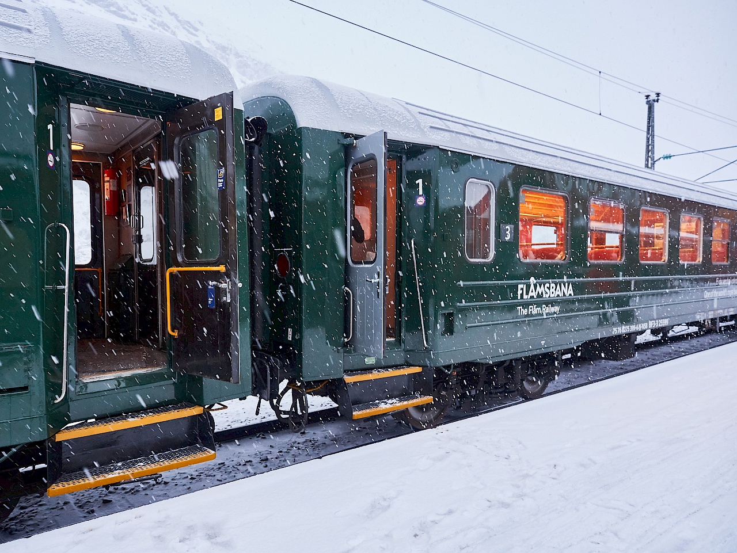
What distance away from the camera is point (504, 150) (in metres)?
6.37

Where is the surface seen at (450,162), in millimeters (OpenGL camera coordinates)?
(905, 1258, -5648)

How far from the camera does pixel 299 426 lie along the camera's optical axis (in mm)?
5176

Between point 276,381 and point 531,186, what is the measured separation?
4.03 m

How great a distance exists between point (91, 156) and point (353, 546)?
5.46 m

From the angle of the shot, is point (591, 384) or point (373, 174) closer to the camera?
point (373, 174)

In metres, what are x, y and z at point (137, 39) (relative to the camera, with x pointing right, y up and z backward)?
(-1.75, 1.80, -3.89)

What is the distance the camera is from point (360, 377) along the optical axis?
5.11 metres

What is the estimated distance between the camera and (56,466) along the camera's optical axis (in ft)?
11.4

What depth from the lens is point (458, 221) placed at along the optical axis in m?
5.74

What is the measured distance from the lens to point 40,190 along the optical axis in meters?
3.41

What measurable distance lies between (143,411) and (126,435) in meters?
0.30

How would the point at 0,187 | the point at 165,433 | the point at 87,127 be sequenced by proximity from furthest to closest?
the point at 87,127 > the point at 165,433 > the point at 0,187

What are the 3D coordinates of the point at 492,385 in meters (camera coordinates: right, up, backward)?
(1.63, -1.44, -6.72)

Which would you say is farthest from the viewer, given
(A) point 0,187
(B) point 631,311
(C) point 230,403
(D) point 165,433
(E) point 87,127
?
(B) point 631,311

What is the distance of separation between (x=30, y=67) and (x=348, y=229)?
9.37 ft

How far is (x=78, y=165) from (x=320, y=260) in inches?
143

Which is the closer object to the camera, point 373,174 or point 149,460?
point 149,460

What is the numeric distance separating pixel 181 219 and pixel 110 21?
1691mm

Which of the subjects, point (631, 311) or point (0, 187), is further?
point (631, 311)

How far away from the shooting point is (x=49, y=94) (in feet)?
11.4

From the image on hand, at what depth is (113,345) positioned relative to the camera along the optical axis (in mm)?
5832

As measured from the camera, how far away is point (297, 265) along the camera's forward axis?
4.86m
